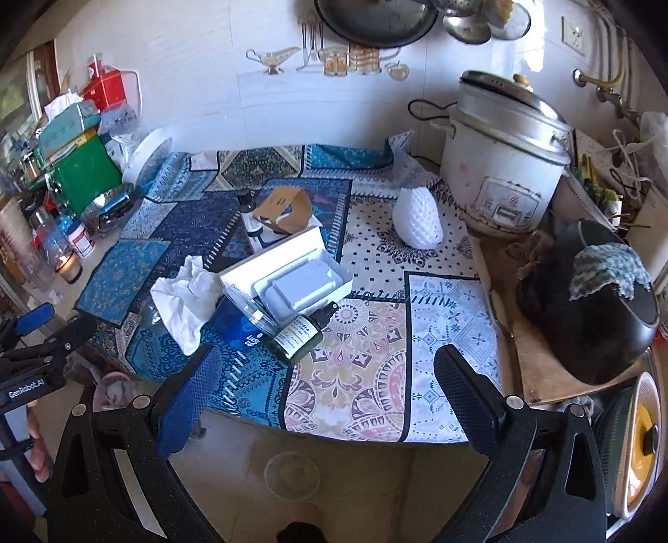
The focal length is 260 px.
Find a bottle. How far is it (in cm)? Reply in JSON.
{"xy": [302, 334], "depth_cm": 26.5}
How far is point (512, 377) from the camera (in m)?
0.241
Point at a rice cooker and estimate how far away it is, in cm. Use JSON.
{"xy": [506, 157], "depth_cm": 28.1}
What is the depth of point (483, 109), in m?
0.271
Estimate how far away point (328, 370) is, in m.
0.275
